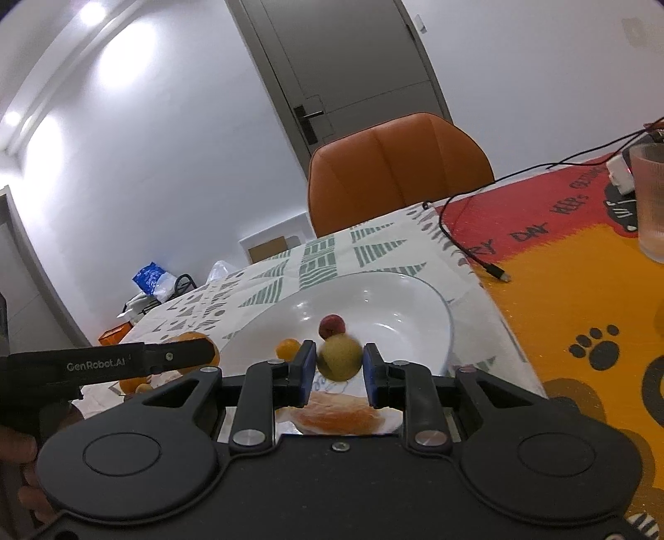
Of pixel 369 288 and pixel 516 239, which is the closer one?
pixel 369 288

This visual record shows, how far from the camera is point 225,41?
1282 millimetres

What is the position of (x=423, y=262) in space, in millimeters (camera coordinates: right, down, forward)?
(92, -13, 335)

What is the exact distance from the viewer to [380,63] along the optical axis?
1.360 metres

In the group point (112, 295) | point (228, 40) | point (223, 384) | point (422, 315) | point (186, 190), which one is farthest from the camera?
point (112, 295)

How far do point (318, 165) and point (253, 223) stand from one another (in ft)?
3.681

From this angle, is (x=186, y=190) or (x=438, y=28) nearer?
(x=438, y=28)

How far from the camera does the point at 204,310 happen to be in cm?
47.5

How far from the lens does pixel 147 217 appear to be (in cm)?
173.3

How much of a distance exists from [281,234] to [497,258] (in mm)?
1564

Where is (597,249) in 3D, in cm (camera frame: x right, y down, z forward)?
(25.8, -2.5, 23.1)

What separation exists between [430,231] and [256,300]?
0.833ft

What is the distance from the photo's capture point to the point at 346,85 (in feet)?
4.659

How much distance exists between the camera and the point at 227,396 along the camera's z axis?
85mm

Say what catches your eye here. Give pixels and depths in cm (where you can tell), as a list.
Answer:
- lychee [332,326]: 26.4 cm
- plate [415,307]: 23.3 cm
- yellow-green fruit [339,358]: 12.5 cm
- small orange fruit [288,348]

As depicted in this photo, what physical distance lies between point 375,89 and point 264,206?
0.905 metres

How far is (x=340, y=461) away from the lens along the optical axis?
5.1cm

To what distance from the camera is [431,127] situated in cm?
71.2
